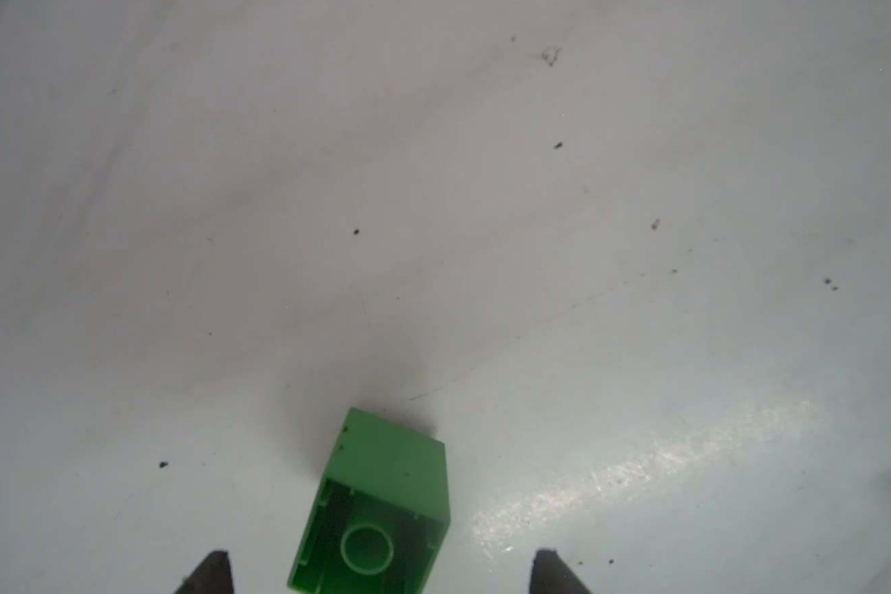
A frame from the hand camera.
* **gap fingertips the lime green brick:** 2 cm.
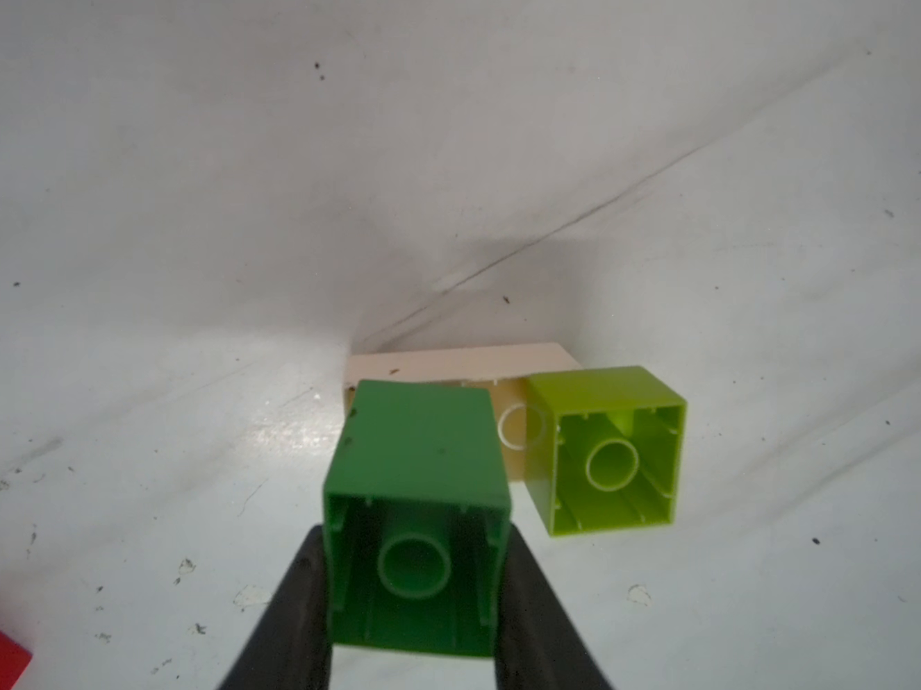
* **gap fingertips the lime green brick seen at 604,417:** 5 cm.
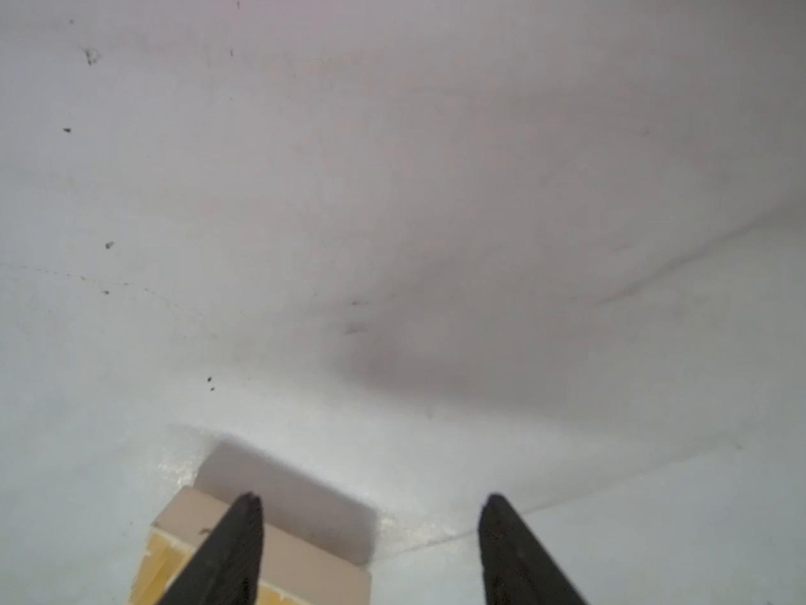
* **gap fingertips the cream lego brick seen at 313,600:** 4 cm.
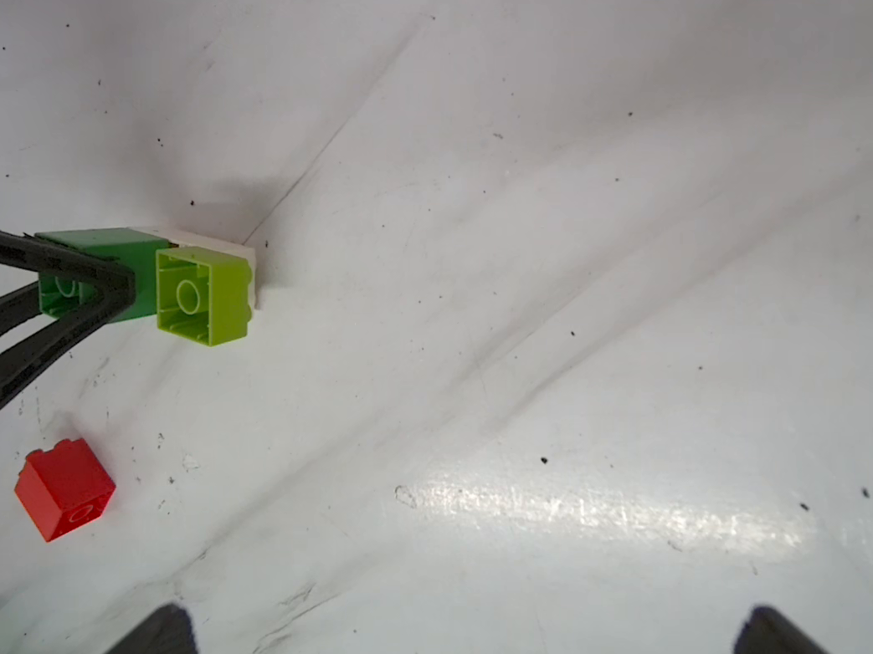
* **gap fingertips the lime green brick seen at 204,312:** 18 cm.
